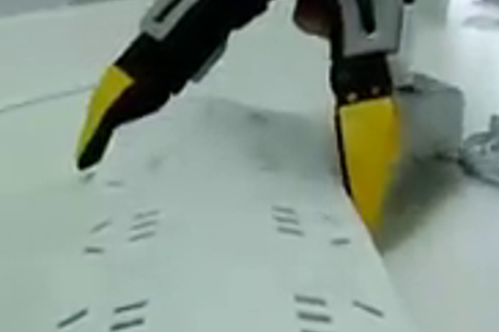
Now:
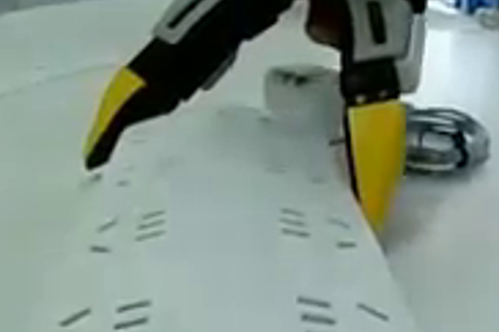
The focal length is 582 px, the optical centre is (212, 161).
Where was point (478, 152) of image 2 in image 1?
out of view
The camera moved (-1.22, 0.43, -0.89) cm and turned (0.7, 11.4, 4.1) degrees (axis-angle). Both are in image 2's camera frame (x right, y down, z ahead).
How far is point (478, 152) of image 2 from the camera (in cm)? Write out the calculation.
In image 1: out of view, so can't triangulate
Depth ≈ 27.6 cm
